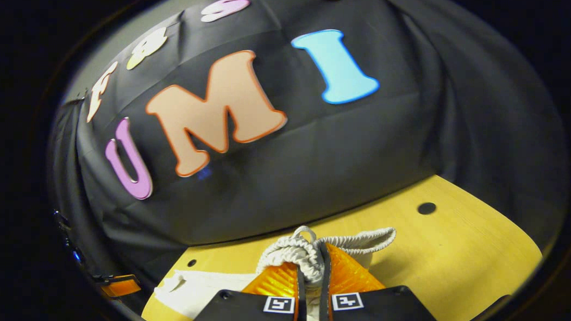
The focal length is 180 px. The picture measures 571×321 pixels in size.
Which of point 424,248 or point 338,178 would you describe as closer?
point 424,248

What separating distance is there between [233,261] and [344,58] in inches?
30.49

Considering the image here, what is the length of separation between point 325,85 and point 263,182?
347mm

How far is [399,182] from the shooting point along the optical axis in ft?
1.469

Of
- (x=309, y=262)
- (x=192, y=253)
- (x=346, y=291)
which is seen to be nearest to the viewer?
(x=346, y=291)

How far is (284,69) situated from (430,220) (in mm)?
573

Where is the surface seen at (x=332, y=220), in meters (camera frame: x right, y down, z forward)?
(0.139, 0.205, 0.484)

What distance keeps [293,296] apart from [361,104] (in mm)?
480

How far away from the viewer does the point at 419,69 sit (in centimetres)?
37.2

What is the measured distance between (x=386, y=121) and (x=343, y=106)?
0.424 ft

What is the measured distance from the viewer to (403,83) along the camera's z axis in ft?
1.268

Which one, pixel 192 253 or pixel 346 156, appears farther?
pixel 192 253

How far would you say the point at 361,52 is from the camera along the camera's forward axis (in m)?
0.392

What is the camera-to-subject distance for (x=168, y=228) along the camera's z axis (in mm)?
584

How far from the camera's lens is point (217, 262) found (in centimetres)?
47.8

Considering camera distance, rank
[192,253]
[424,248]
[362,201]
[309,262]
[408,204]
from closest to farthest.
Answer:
[309,262]
[424,248]
[408,204]
[362,201]
[192,253]

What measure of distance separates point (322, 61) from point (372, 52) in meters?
0.165

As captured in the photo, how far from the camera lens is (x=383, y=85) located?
39.9cm

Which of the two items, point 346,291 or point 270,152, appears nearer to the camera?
point 346,291

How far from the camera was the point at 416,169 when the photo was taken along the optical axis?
43.1cm

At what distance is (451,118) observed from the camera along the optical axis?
1.255 feet

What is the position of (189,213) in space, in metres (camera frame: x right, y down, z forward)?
(-0.359, 0.208, 0.548)

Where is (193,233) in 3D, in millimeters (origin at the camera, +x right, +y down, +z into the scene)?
(-387, 322, 585)
